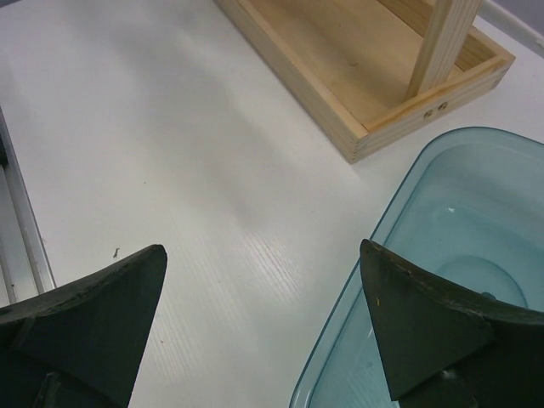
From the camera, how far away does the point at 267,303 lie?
345 millimetres

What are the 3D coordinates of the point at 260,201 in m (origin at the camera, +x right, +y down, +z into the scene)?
(-0.016, -0.005, 0.397)

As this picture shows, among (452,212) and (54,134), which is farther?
(54,134)

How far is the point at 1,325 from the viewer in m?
0.064

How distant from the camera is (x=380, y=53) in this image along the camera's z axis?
490mm

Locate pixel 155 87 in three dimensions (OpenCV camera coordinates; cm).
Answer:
(-17.4, -17.3, 48.9)

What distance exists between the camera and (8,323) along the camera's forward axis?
2.57 inches

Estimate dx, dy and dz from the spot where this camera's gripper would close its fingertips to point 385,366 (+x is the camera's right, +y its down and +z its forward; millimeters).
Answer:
(44, 37, -32)

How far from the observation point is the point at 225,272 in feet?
1.186

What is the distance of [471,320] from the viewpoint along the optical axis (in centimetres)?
6.5

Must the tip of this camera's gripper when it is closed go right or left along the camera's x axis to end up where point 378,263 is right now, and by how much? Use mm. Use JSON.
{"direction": "right", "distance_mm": 43}

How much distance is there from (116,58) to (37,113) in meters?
0.143

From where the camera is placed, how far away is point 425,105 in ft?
1.271

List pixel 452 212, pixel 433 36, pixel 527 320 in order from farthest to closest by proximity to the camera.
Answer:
pixel 452 212
pixel 433 36
pixel 527 320

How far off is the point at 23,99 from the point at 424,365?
615 millimetres

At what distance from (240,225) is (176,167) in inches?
4.62

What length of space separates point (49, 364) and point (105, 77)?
0.532 metres

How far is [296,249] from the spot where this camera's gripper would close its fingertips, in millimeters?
223

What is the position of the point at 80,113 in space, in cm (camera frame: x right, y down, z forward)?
(-27.6, -13.3, 47.5)

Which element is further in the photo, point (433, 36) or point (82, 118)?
point (82, 118)

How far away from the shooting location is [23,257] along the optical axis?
382 millimetres

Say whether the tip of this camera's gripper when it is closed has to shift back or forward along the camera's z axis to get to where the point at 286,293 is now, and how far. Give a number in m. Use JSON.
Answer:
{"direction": "forward", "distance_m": 0.199}

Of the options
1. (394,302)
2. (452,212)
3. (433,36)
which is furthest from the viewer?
(452,212)

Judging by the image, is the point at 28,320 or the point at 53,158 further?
the point at 53,158

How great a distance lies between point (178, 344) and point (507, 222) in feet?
1.202

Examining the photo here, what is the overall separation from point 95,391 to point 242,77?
18.27 inches

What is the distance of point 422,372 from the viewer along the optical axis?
87 mm
